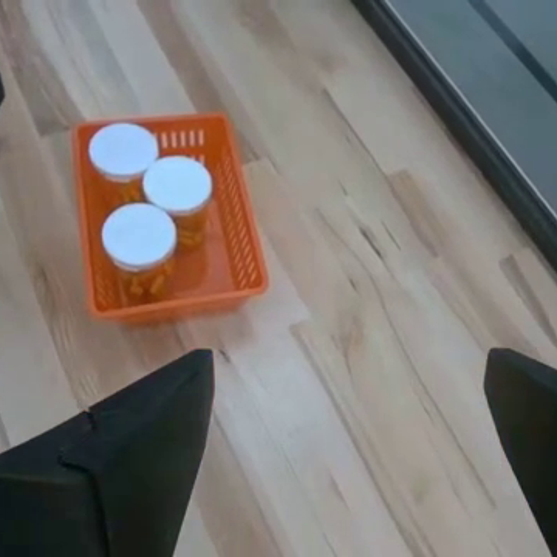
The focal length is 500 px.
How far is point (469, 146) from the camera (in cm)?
49.0
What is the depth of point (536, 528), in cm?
35.0
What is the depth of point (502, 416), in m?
0.098
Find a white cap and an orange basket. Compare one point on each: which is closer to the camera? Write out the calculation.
White cap: pixel (138, 226), depth ≈ 31.8 cm
Orange basket: pixel (220, 271), depth ≈ 38.8 cm
Compare the depths: 31.8 < 38.8
Closer: white cap
